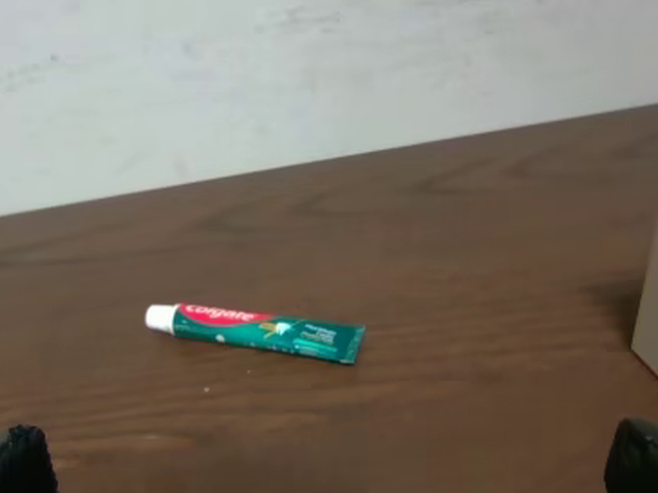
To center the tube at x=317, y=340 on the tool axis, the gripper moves 0.1 cm to the right and 14.0 cm down.
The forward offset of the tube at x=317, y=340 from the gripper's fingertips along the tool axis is 23.0 cm.
